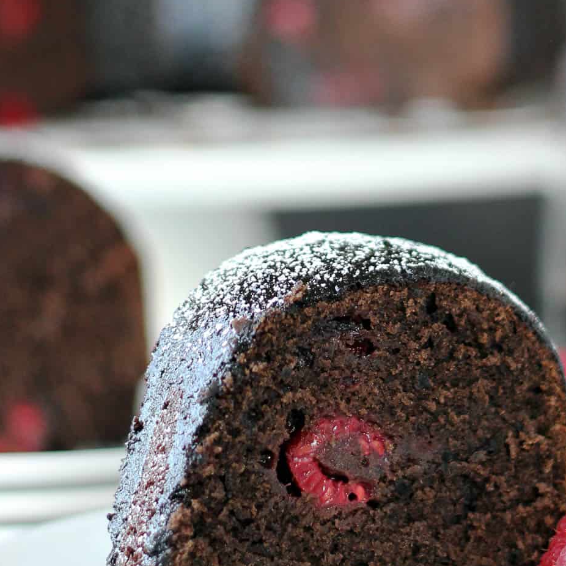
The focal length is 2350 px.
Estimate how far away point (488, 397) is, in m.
0.416
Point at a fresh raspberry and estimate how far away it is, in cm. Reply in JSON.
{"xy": [565, 533], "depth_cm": 41.1}
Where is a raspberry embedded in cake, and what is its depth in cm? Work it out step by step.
Pixel: (337, 456)
Edges: (291, 470), (385, 448)
Apparent size = √((385 − 291)² + (470 − 448)²) = 97 px
Real size ≈ 1.7 cm
Distance from the camera = focal length × real size ÷ apparent size = 2350 × 1.7 ÷ 97 = 41.2 cm
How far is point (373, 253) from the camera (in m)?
0.412
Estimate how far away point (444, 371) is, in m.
0.412
